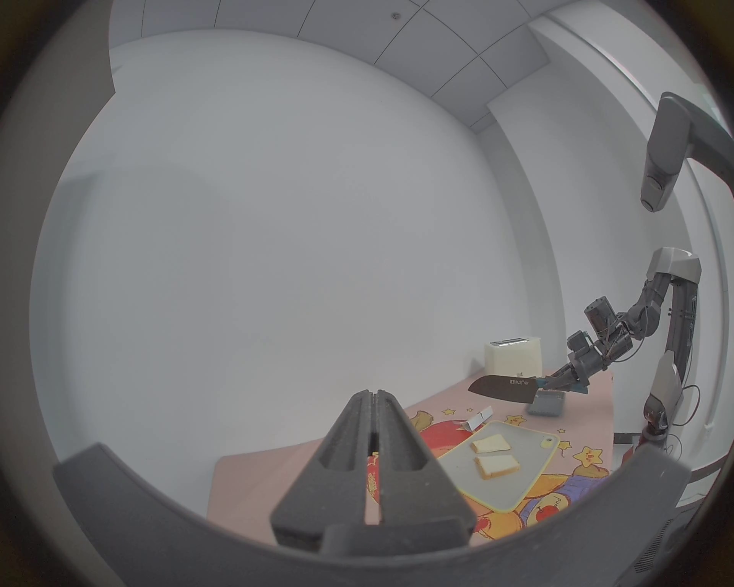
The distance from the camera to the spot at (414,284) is 73.9 cm.
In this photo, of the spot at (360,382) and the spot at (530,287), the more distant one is the spot at (530,287).
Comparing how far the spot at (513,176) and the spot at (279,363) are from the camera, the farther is the spot at (513,176).
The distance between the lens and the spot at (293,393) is 46.7 cm.
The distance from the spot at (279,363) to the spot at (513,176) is 212.5 cm.
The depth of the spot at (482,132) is 158.7 cm.
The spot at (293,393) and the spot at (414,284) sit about 54.1 cm from each other.
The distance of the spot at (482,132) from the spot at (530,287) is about 169.4 cm.
